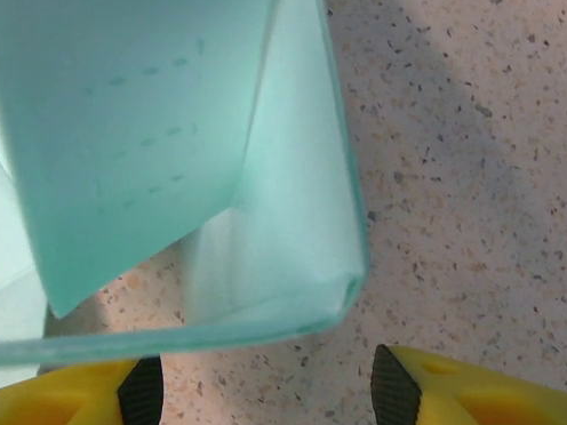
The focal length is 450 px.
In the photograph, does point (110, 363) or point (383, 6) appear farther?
point (383, 6)

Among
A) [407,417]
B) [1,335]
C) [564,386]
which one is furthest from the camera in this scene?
[564,386]

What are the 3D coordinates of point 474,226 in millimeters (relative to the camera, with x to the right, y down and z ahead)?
(70, 5, 167)

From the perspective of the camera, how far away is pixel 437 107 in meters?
0.169

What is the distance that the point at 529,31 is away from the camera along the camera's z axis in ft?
0.591

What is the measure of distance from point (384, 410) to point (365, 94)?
112 millimetres

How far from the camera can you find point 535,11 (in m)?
0.182

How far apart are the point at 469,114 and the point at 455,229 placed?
44mm

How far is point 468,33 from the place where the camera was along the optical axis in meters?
0.175

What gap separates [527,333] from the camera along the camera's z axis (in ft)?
0.546

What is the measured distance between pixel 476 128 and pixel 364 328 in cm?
8.6

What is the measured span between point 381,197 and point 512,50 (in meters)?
0.082

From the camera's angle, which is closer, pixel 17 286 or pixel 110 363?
pixel 110 363

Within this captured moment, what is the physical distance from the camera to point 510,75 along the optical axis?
17.6 centimetres

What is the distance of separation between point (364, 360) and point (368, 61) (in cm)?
10.7

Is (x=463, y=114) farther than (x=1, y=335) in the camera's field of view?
Yes

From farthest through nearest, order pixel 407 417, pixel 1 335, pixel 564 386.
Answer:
pixel 564 386 > pixel 1 335 > pixel 407 417

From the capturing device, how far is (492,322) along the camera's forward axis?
0.539ft

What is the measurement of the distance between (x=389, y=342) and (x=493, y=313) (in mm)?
41

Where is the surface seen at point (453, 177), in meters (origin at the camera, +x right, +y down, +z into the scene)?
(0.062, -0.013, 0.167)

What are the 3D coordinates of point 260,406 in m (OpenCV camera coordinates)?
(-0.008, 0.063, 0.147)

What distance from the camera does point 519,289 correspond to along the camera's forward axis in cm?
16.8

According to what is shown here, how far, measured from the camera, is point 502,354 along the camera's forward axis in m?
0.164
